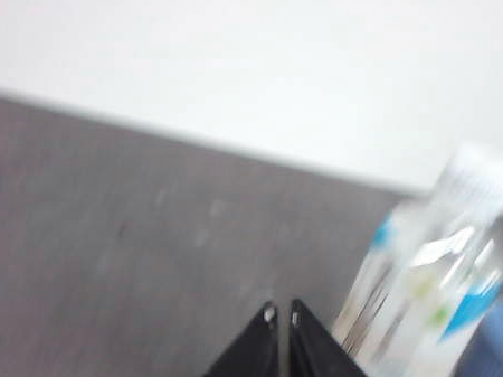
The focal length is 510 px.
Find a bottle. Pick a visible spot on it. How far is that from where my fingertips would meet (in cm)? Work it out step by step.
Where the fingertips would meet: at (288, 316), depth ≈ 12.3 cm
Bottle: at (434, 271), depth ≈ 22.1 cm
Forward = object depth − fingertip depth = 22.1 − 12.3 = 9.8 cm
Right of the fingertips ≈ 6.4 cm
Down from the fingertips ≈ 0.4 cm
Distance = √(forward² + right² + down²) = √(9.8² + 6.4² + 0.4²) = 11.7 cm
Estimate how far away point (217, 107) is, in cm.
72.9
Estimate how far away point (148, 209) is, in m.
0.525
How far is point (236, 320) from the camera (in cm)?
41.4
